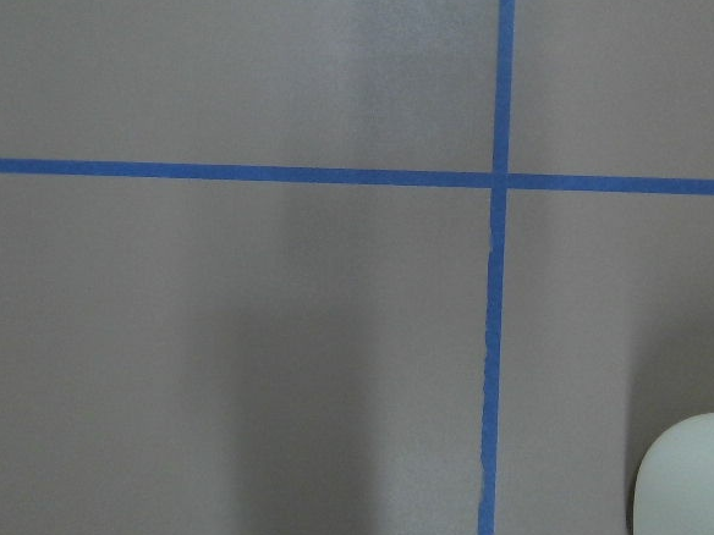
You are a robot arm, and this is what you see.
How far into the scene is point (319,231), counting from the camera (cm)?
37.6 cm
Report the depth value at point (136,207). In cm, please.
38.8 cm
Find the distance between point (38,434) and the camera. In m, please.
0.385 m
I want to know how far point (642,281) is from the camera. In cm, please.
35.7 cm
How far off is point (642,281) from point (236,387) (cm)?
27.2 cm
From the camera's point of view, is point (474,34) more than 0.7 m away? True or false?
false
